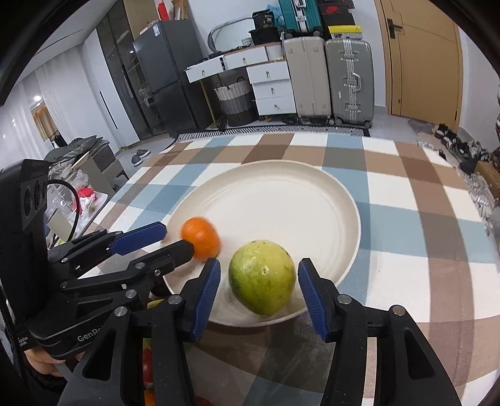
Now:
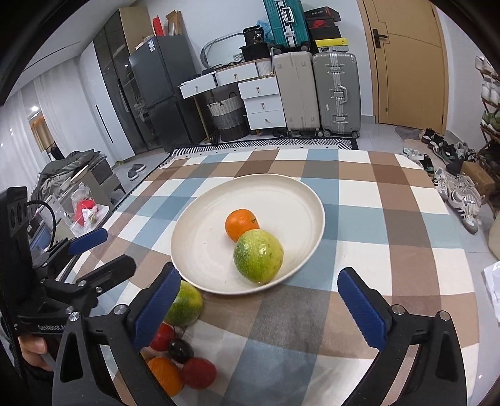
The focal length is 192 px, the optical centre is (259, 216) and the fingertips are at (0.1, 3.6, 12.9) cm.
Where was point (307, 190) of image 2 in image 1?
[333, 183]
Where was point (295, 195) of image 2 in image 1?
[318, 188]
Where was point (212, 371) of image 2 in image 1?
out of view
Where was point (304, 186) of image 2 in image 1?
[330, 178]
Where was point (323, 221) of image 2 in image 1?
[358, 225]
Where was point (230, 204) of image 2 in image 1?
[237, 196]
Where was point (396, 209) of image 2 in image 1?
[432, 212]
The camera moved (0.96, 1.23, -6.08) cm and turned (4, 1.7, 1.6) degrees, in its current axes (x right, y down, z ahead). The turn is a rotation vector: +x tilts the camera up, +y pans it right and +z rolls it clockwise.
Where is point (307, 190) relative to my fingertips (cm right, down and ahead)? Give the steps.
Same point in image 1: (333, 183)
Lens distortion: too large to triangulate
Depth: about 27.7 cm
Right of the camera: about 7.1 cm
Down from the camera: about -3.7 cm
From the fingertips = (right, down, depth) - fingertips = (7.1, -3.7, 27.7) - (0.1, 3.6, 12.9) = (7.0, -7.3, 14.8) cm
Would closing now pinch that exact spot? no
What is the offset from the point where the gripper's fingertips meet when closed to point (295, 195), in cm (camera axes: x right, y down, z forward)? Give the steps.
Same point in image 1: (318, 188)
Lens distortion: too large to triangulate
Depth: about 29.6 cm
Right of the camera = (x - centre x) * depth / focal length = (295 - 259) * 29.6 / 192 = 5.6 cm
Down from the camera = (y - centre y) * depth / focal length = (195 - 216) * 29.6 / 192 = -3.2 cm
From the fingertips = (right, down, depth) - fingertips = (5.6, -3.2, 29.6) - (0.1, 3.6, 12.9) = (5.5, -6.8, 16.7) cm
Would closing now pinch that exact spot? no
